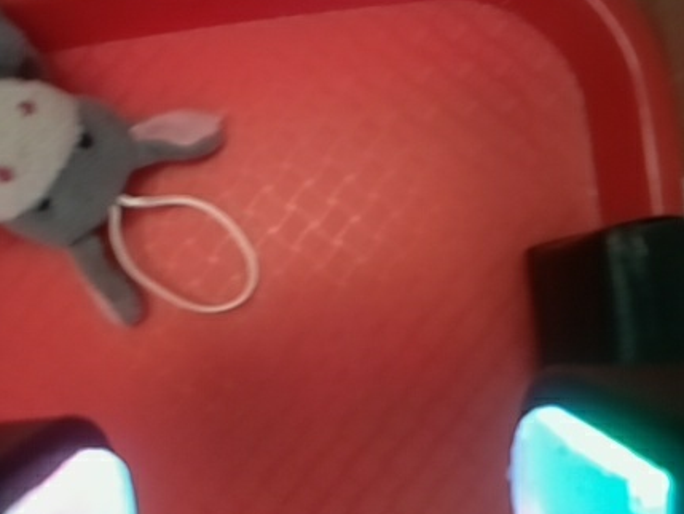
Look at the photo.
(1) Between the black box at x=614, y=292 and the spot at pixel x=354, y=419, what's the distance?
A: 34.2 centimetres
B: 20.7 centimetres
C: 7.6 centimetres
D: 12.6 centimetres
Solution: C
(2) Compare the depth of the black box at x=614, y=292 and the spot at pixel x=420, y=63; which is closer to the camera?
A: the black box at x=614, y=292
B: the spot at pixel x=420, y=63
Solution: A
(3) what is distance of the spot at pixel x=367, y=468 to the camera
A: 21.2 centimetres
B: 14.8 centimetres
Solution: B
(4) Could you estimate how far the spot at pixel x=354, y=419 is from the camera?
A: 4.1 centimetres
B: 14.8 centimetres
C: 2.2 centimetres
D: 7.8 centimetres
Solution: B
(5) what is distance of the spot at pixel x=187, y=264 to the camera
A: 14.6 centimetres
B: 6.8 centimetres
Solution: A
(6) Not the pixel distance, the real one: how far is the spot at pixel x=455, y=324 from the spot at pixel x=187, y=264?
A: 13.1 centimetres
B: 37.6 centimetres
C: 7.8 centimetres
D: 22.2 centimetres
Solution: C
